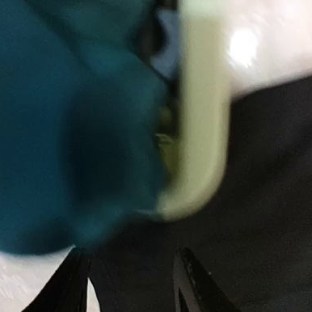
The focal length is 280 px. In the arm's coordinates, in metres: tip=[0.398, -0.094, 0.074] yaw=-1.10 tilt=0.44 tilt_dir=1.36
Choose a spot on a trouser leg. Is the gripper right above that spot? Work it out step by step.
Trouser leg: at (310, 195)
Spot straight below the gripper: (172, 187)
Offset right in the picture ≈ 0.085 m
Offset up in the picture ≈ 0.002 m
Picture right, in the arm's axes = (cos(yaw), sin(yaw)) = (cos(-1.10), sin(-1.10)) = (0.454, -0.891)
Picture up, in the arm's axes = (-sin(yaw), cos(yaw)) = (0.891, 0.454)
Move = offset right * picture right + offset up * picture up = 0.085 * (0.454, -0.891) + 0.002 * (0.891, 0.454) = (0.040, -0.075) m
Goal = tip + move = (0.398, -0.094) + (0.040, -0.075) = (0.438, -0.169) m
Length of the move = sqrt(0.040^2 + (-0.075)^2) = 0.085 m
Lined up (within 0.02 m)? 0.085 >= 0.02, so no
